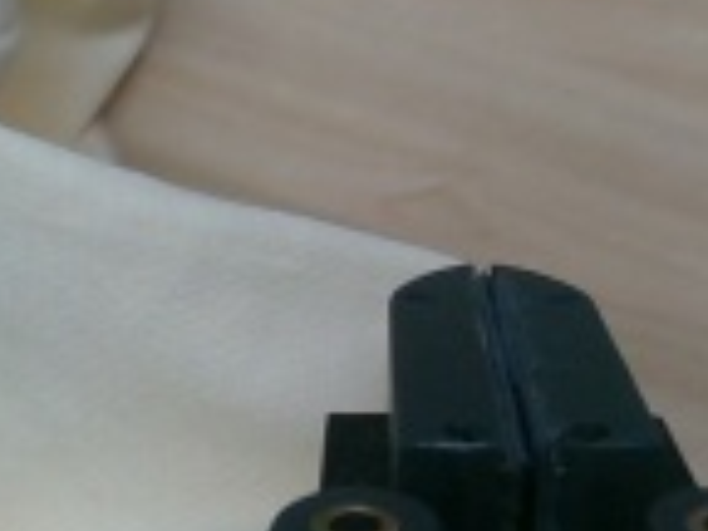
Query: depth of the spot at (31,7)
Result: Estimated at 21.1 centimeters.
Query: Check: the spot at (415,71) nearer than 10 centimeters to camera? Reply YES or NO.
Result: NO.
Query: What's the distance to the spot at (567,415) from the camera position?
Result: The depth is 8.3 centimeters.
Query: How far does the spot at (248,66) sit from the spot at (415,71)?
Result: My estimate is 3.4 centimeters.
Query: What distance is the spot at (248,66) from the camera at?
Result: It's about 21.7 centimeters away.
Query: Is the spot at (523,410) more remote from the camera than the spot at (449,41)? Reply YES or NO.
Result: NO.
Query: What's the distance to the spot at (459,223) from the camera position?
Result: That's 19.7 centimeters.
